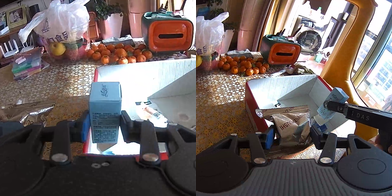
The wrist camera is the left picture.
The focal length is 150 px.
What would a ruler say the pale blue carton at pixel 105,101 is, lengthwise in cm? Answer: approx. 5.9 cm
Is the pale blue carton at pixel 105,101's width bigger than 1 cm? (yes/no) Answer: yes
